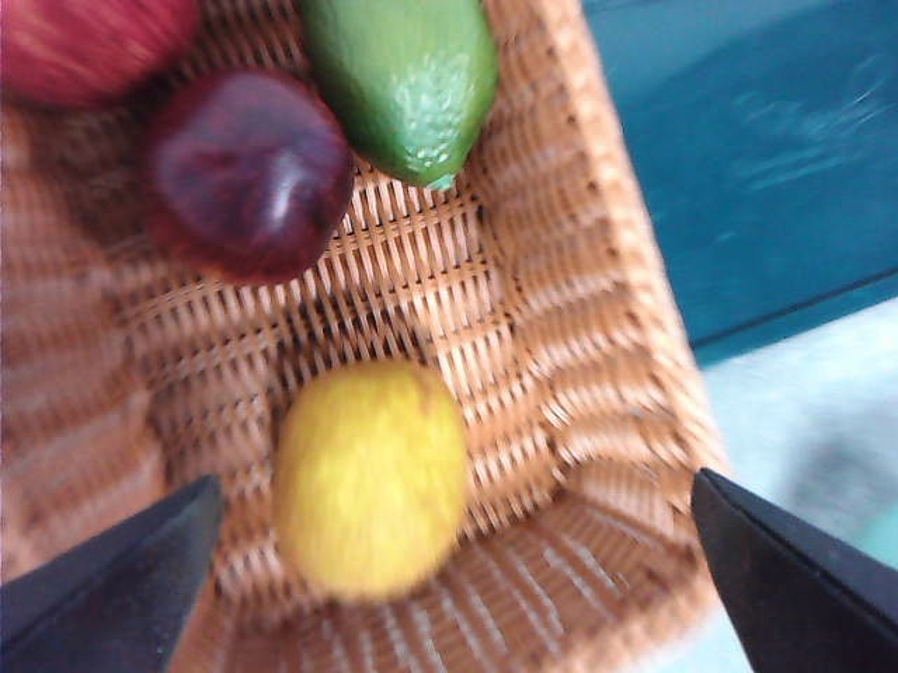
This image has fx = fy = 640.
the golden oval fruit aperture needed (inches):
2.3
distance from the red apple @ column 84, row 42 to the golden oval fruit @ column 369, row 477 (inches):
5.3
